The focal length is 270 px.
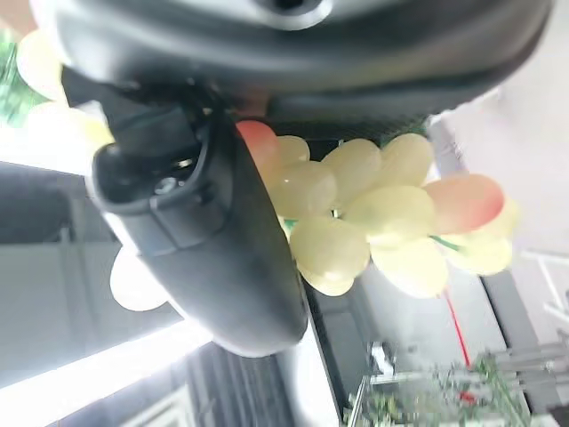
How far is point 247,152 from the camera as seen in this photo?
0.062m

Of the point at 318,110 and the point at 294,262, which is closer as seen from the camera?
the point at 318,110

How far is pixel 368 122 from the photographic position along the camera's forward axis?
84mm

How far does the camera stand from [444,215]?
10.2cm

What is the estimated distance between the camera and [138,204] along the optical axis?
0.049 meters

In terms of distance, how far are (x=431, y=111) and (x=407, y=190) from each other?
0.043 m

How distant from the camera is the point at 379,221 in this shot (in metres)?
0.098

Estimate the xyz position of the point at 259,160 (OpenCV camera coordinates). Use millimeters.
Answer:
(-8, -21, 94)

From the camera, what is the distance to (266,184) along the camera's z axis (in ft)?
0.318

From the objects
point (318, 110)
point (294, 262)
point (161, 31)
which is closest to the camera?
point (161, 31)

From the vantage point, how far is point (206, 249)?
56 millimetres

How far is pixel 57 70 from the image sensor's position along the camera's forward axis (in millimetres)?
68

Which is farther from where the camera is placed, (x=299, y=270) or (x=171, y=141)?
(x=299, y=270)

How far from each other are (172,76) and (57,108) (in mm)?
56

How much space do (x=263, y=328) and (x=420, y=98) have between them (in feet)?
0.224

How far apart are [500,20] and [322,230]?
66 mm

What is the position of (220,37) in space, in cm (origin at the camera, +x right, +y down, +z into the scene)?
(-1.0, -2.9, 4.3)

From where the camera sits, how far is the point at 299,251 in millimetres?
92

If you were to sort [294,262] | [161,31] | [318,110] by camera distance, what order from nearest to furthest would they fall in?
[161,31] → [318,110] → [294,262]

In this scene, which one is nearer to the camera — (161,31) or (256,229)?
(161,31)

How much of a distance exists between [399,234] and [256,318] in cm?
5.9

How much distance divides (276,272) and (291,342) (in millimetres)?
30

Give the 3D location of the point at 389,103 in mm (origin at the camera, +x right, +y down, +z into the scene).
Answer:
(23, -25, 57)
